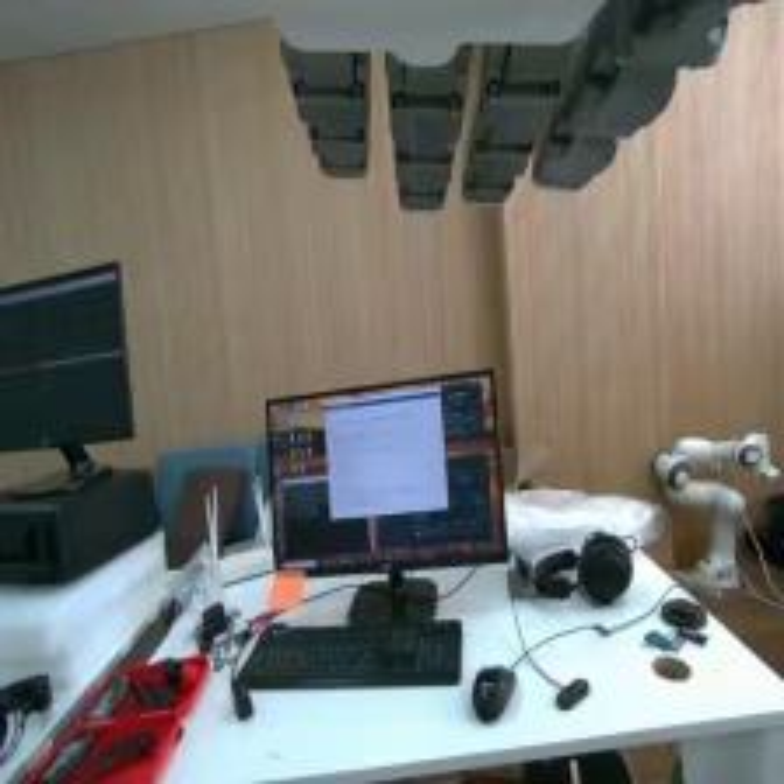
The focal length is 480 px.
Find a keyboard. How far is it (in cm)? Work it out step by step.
Pixel: (400, 656)
Opposite edges: (249, 659), (459, 652)
Size in the image = √((459 − 249)² + (659 − 652)²) = 210 px
True size ≈ 42.1 cm
Distance = focal length × true size ÷ size in the image = 480 × 42.1 ÷ 210 = 96.2 cm
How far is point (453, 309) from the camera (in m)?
2.696
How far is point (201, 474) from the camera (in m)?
2.469
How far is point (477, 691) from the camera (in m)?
0.782
